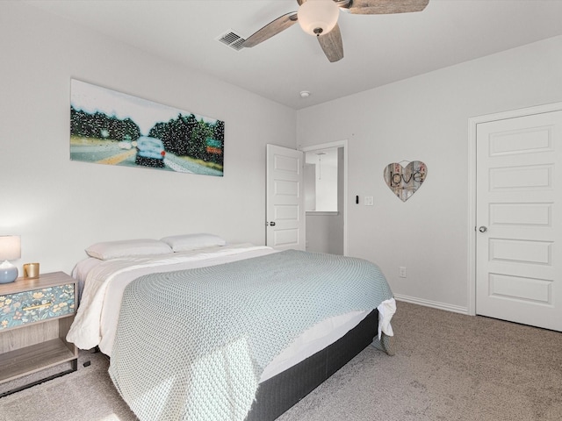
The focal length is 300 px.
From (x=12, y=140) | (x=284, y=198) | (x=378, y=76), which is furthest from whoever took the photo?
(x=284, y=198)

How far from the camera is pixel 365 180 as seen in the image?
3986 mm

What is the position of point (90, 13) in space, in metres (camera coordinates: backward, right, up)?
(-2.39, -1.53, 1.59)

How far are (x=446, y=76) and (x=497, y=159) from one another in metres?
1.08

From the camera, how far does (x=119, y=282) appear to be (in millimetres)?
1829

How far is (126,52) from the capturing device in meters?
2.83

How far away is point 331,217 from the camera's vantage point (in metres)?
5.93

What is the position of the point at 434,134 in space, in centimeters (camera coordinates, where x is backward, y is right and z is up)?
(-342, 177, 88)

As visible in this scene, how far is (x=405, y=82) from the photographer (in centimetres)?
361

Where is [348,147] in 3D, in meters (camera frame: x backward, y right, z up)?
(-4.16, 0.94, 0.88)

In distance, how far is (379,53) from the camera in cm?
300

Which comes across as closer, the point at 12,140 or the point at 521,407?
the point at 521,407

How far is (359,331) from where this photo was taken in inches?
82.0

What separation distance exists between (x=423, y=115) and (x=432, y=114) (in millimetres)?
96

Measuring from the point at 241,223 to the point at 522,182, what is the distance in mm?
3060

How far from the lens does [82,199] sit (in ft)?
8.35

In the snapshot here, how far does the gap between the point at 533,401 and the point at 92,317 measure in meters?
2.68

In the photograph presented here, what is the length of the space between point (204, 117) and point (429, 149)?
8.72 ft

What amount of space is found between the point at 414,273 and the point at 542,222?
1320mm

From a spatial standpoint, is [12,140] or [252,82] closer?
[12,140]

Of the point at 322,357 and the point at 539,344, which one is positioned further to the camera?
the point at 539,344

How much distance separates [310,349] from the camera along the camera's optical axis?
1.66 m

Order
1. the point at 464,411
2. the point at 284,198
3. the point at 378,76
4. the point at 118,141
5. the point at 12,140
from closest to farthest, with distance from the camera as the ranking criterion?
the point at 464,411 → the point at 12,140 → the point at 118,141 → the point at 378,76 → the point at 284,198
